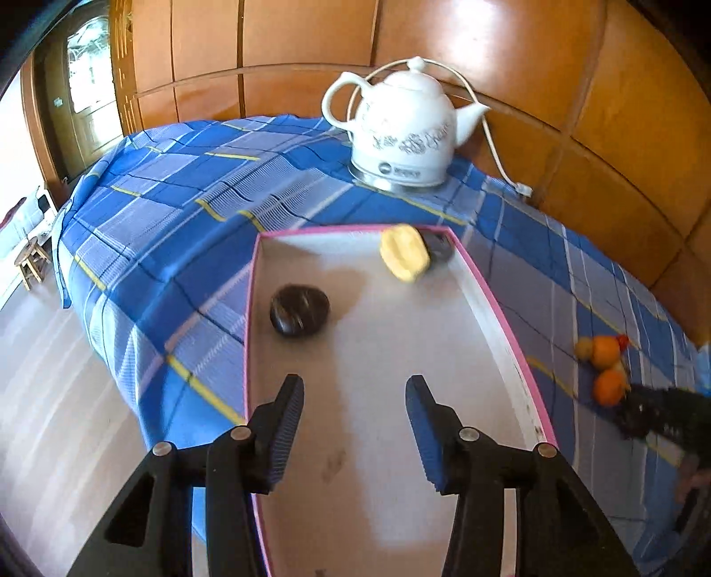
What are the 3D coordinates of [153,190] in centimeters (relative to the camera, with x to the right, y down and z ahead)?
(-34.0, -20.3, 34.1)

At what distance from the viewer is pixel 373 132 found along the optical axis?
0.988 ft

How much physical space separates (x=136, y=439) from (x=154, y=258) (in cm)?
18.3

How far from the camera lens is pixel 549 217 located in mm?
396

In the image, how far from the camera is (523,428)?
6.39 inches

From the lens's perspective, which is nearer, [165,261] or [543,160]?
[165,261]

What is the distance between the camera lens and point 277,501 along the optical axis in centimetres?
13.0

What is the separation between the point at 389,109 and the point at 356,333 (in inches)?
11.11

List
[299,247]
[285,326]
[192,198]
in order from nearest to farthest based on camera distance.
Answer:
1. [285,326]
2. [299,247]
3. [192,198]

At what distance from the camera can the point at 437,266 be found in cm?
25.6

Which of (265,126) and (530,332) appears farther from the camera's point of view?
(265,126)

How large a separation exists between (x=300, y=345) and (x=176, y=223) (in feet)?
0.720

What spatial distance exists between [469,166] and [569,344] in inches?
15.27

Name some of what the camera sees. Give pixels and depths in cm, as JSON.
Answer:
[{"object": "pink-rimmed tray", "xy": [498, 311], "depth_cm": 19.9}, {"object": "dark round fruit", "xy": [300, 311], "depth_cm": 18.7}]

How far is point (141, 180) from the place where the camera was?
0.368 meters

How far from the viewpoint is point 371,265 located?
0.823 ft

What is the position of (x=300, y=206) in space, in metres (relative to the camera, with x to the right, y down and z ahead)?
(-0.063, -0.124, 0.307)

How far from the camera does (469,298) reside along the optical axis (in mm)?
232
